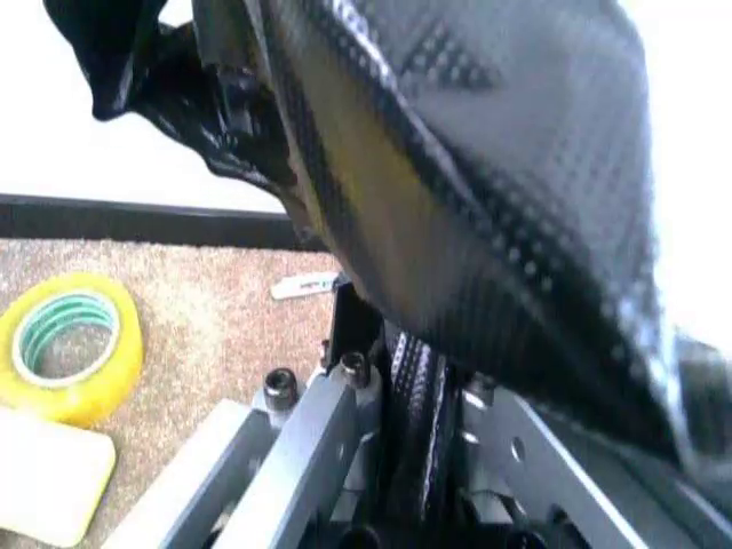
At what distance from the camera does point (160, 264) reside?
1.579 feet

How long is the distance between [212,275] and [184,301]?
0.147 ft

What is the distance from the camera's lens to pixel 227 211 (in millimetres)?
493

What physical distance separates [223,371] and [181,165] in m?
0.191

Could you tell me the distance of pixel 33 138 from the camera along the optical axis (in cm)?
38.5

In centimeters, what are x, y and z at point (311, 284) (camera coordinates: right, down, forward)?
(-7.5, 0.8, 53.3)

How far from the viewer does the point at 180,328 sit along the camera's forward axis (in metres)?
0.449

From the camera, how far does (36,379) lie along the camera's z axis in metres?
0.342

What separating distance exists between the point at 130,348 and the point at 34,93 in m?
0.208

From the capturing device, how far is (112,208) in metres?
0.449

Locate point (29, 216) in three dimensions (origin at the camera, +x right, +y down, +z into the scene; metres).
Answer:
(-0.395, -0.054, 0.433)

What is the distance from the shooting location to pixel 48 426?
1.106 feet

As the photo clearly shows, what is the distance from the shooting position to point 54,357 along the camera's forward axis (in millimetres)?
390

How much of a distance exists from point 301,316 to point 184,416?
16.9 cm

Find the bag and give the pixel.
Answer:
(400, 376)

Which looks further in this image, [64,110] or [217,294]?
[217,294]

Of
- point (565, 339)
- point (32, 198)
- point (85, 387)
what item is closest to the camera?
point (565, 339)

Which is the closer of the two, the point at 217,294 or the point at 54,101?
the point at 54,101
